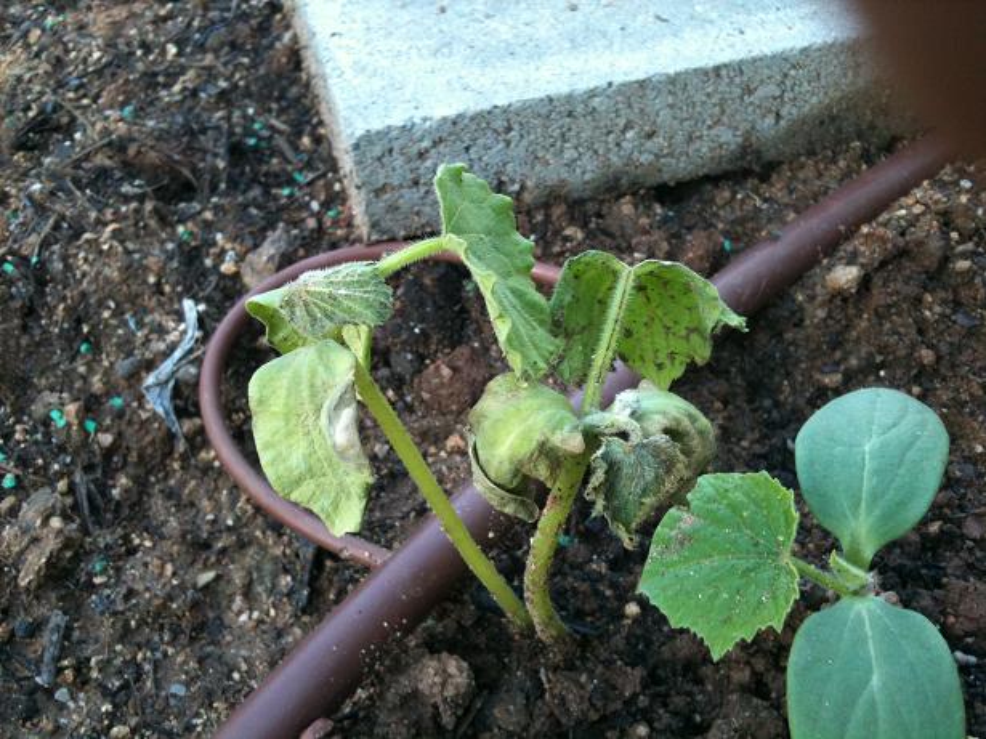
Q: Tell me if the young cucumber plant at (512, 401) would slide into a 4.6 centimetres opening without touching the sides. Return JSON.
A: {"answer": false}
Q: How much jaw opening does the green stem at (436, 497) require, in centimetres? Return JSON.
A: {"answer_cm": 0.4}
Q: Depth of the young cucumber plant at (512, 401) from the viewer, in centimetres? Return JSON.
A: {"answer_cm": 38.2}
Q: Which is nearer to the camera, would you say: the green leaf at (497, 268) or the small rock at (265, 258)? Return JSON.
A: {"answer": "green leaf"}
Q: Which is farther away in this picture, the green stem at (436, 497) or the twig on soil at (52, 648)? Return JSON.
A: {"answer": "twig on soil"}
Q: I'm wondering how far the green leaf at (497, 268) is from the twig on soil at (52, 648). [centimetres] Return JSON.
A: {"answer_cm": 22.6}
